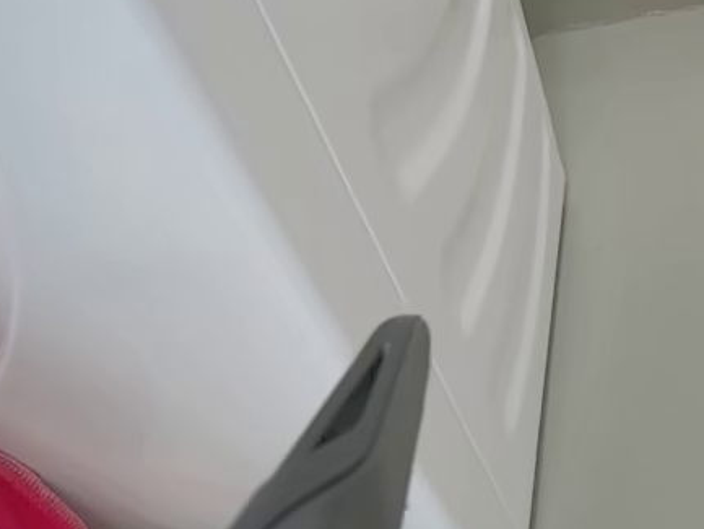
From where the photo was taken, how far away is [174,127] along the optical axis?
243mm

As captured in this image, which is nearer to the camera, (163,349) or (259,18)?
(259,18)

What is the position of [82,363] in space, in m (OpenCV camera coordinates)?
(-0.100, 0.037, 0.343)

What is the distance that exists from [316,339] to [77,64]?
118mm

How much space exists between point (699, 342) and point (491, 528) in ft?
0.722

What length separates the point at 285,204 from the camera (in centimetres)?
27.0

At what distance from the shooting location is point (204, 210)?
0.867 ft

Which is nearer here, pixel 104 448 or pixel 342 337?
pixel 342 337

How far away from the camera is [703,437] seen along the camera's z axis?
486 mm

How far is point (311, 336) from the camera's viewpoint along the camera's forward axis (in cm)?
29.6

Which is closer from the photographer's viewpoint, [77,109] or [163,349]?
[77,109]

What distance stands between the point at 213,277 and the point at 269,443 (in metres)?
0.099

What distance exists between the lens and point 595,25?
2.922 feet

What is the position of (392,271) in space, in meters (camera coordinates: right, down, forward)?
(0.017, 0.003, 0.334)

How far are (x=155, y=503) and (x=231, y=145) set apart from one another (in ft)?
0.761

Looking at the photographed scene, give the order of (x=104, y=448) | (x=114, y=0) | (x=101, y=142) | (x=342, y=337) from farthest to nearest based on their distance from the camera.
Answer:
(x=104, y=448)
(x=342, y=337)
(x=101, y=142)
(x=114, y=0)

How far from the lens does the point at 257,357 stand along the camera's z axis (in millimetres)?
313

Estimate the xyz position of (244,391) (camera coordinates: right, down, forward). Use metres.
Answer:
(-0.039, 0.048, 0.331)

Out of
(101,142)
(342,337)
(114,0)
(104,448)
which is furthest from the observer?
(104,448)

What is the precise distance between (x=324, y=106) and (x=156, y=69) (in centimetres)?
7.6

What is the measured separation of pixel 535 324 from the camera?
0.544 metres

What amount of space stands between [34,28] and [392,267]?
156 millimetres

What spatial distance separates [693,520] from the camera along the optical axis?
45.3cm
